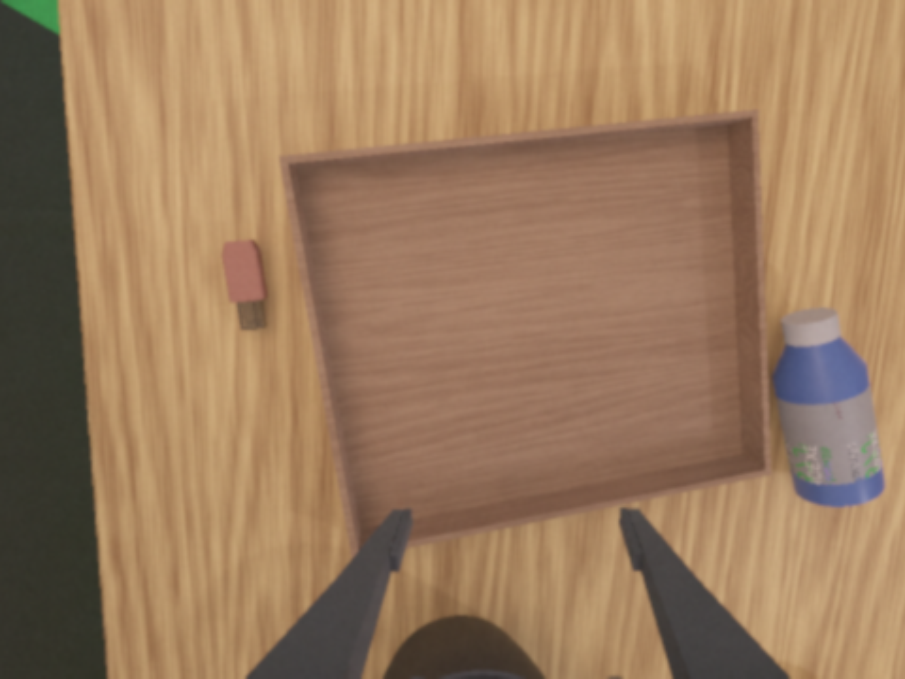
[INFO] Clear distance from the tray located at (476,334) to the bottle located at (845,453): 1 centimetre
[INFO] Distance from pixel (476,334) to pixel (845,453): 22 centimetres
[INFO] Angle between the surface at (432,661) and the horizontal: 81 deg
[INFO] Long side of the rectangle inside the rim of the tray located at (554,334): 24 centimetres
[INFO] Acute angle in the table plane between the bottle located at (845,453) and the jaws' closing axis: 74 deg
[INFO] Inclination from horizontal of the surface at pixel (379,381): 0 deg
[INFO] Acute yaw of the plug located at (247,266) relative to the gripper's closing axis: 85 deg
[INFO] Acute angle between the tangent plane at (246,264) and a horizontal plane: 2 deg
